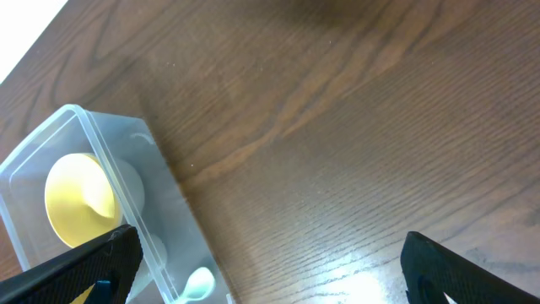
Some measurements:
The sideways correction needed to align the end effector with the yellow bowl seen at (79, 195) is 239 millimetres to the left.
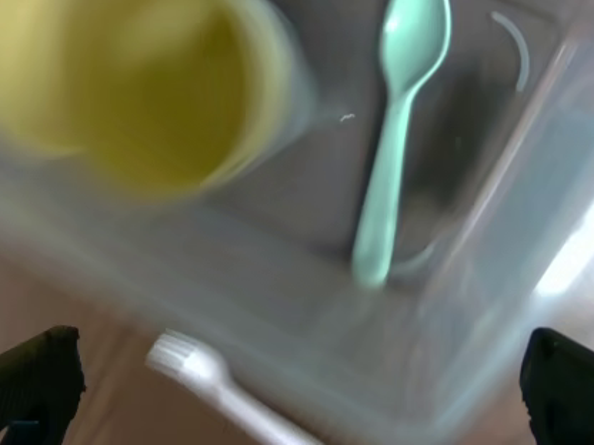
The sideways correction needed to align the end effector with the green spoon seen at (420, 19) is 61 millimetres to the right.
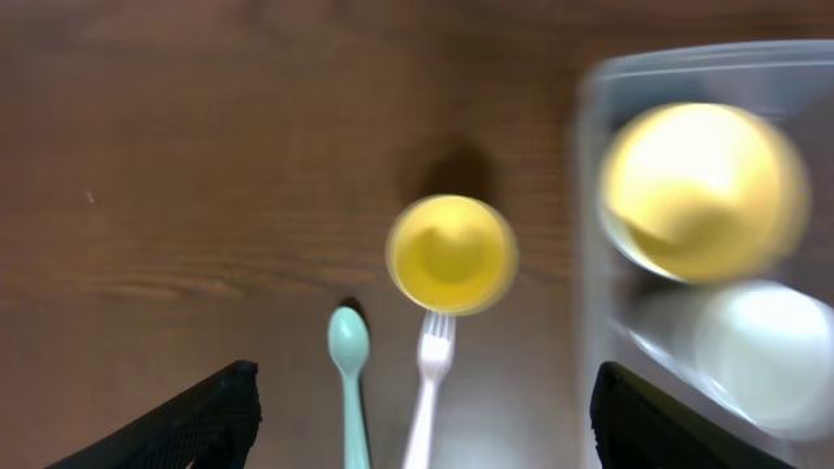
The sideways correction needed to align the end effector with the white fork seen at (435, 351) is 14 millimetres to the right.
